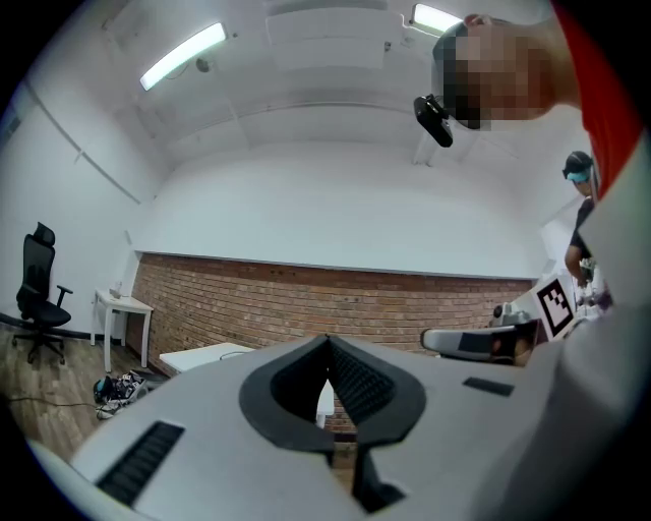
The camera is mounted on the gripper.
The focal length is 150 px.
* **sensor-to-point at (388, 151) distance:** 5.4 ft
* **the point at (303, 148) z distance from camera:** 5.6 ft
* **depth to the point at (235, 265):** 4.4 ft
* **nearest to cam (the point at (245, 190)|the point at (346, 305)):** the point at (346, 305)
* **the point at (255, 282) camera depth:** 4.2 ft
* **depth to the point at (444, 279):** 4.0 ft
